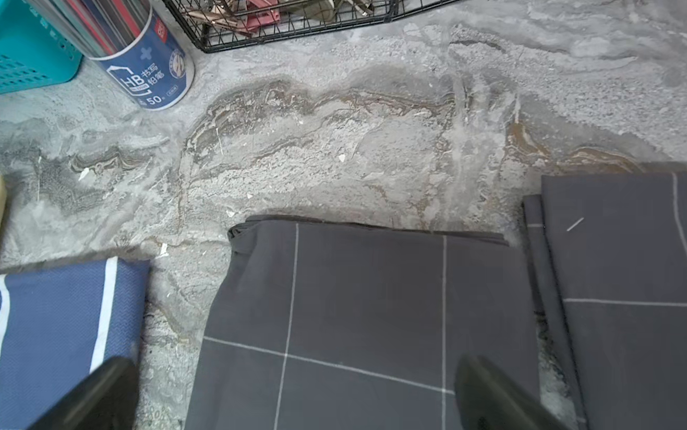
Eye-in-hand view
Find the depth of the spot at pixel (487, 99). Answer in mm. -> 267 mm
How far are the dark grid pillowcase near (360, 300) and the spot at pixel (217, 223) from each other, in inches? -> 5.0 in
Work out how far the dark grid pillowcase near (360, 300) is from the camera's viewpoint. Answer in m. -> 0.222 m
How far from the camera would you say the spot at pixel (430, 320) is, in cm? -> 21.5 cm
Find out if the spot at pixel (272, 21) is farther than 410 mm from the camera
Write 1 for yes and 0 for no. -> 0
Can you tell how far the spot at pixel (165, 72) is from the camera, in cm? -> 27.0 cm
